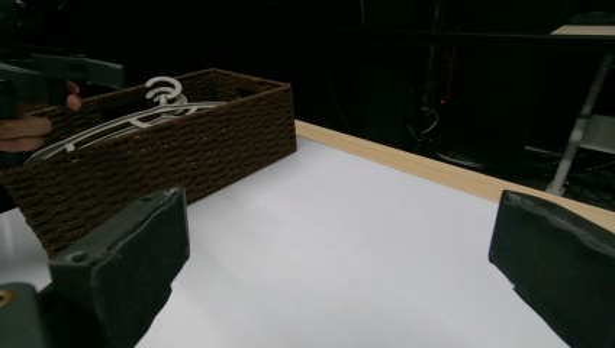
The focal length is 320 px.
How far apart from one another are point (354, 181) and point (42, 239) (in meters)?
0.386

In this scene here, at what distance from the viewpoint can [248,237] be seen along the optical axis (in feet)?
1.258

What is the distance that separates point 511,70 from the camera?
1.307m

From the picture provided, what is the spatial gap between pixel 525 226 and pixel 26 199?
1.386ft

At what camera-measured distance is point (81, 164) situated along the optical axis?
0.344 meters

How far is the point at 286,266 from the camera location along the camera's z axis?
0.339 m

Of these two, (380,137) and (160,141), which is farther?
(380,137)

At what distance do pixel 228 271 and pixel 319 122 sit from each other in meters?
1.356

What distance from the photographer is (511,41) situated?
956 millimetres

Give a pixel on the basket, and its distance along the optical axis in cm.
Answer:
(166, 163), 40.7 cm

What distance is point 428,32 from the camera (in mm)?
1095

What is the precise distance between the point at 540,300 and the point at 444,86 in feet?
5.999

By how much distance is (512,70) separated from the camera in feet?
4.275

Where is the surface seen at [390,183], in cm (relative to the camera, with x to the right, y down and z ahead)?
(12.2, 1.4, 45.9)

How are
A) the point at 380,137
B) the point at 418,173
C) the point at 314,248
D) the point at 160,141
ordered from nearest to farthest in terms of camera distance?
the point at 314,248 → the point at 160,141 → the point at 418,173 → the point at 380,137

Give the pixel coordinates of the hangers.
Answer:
[164, 94]

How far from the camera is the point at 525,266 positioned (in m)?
0.081

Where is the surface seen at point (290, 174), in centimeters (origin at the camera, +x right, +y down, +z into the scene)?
(-2.6, 0.2, 50.4)

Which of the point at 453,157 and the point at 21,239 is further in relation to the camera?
the point at 453,157
